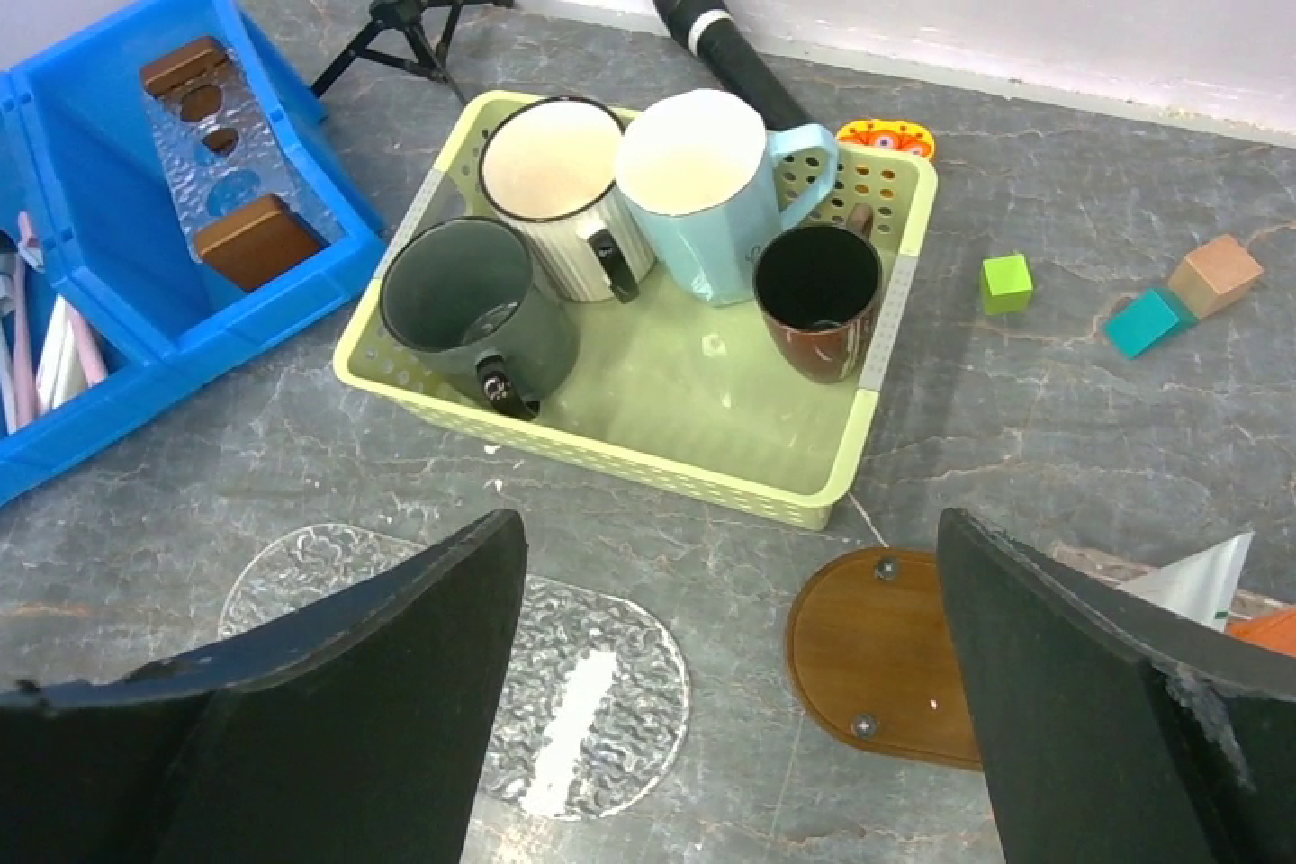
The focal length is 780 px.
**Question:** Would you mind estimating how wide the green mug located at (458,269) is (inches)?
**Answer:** about 4.6 inches

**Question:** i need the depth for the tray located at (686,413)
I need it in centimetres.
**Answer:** about 47.6 centimetres

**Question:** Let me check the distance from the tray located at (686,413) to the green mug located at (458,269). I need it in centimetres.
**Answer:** about 16.2 centimetres

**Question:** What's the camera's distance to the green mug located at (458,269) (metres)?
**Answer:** about 0.465 metres

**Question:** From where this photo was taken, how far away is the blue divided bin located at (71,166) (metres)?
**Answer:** about 0.494 metres

